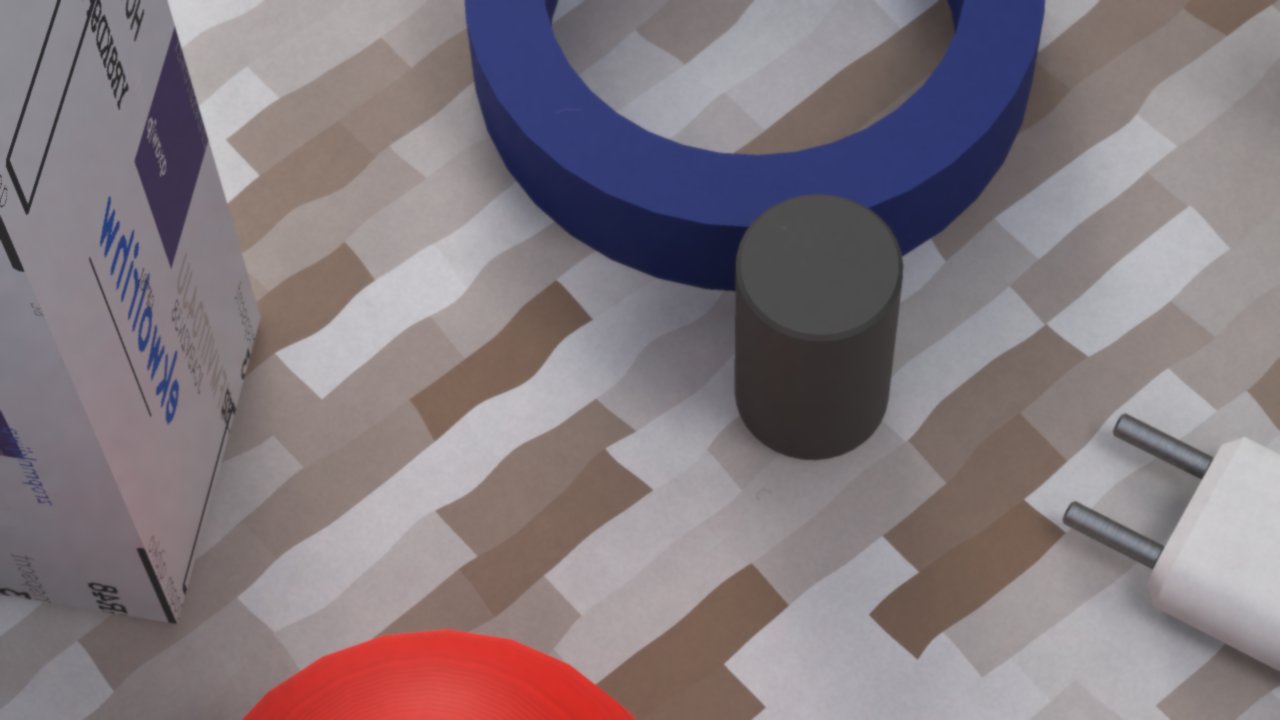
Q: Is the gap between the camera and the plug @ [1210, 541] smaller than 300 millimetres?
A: nope
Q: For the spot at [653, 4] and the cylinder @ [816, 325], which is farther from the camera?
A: the spot at [653, 4]
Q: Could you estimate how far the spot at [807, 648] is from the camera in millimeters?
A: 507 millimetres
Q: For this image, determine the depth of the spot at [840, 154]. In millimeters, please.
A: 522 millimetres
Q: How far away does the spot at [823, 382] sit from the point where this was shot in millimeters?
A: 495 millimetres
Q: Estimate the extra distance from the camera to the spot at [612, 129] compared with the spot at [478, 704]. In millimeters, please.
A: 95 millimetres
